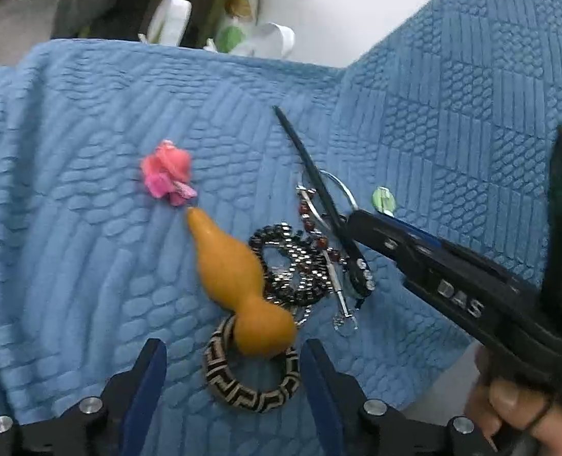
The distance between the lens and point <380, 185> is 0.308 m.
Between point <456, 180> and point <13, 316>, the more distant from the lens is point <456, 180>.
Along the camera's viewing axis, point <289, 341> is 0.134 m out.
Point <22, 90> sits 0.137 m from the camera.
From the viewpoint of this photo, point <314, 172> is 0.239 m away.
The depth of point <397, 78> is 0.307 m.
